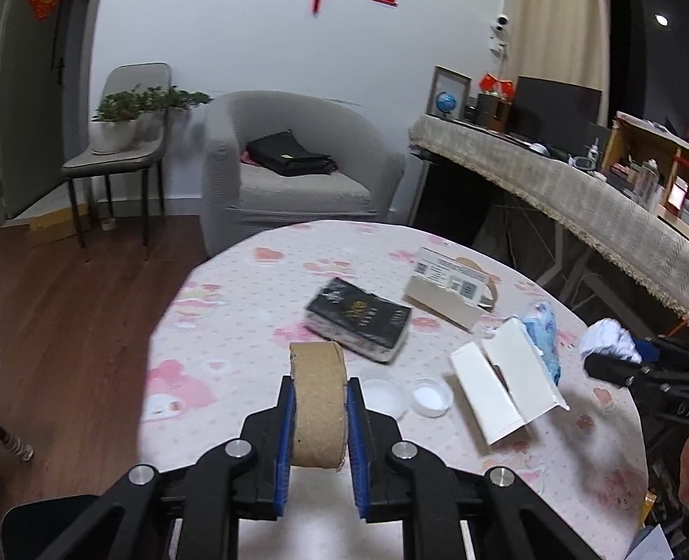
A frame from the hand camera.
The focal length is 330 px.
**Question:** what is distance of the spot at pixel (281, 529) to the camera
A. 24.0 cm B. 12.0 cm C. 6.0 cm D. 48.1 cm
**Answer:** B. 12.0 cm

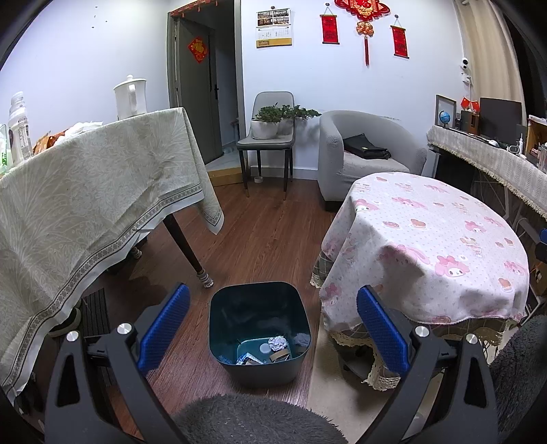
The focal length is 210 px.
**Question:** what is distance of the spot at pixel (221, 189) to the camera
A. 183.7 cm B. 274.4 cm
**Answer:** A. 183.7 cm

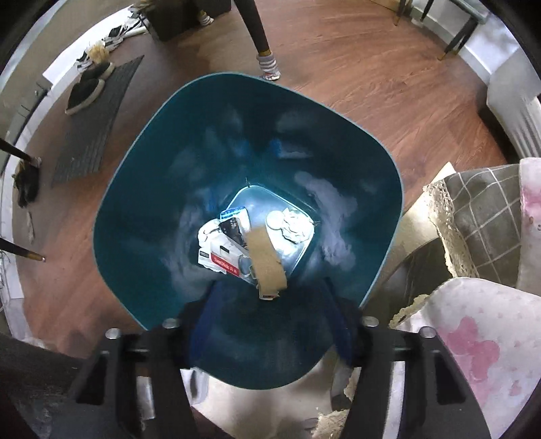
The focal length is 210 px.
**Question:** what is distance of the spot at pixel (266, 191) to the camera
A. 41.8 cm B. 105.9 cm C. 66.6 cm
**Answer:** A. 41.8 cm

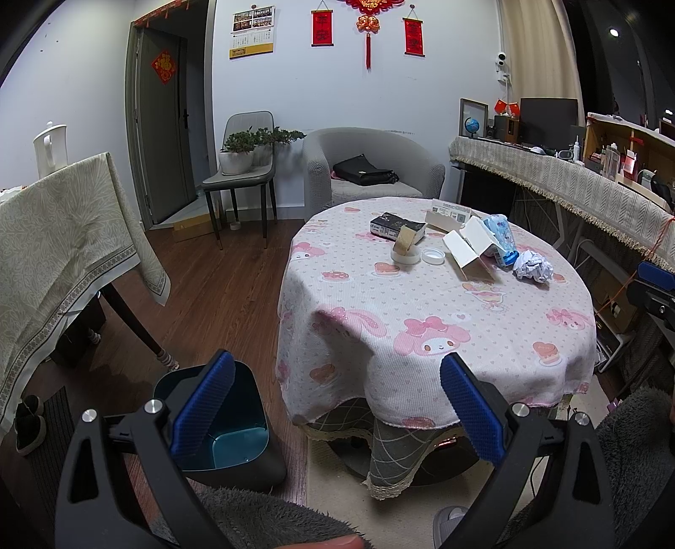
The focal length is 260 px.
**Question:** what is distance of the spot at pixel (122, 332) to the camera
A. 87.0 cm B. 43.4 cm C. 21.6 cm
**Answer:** A. 87.0 cm

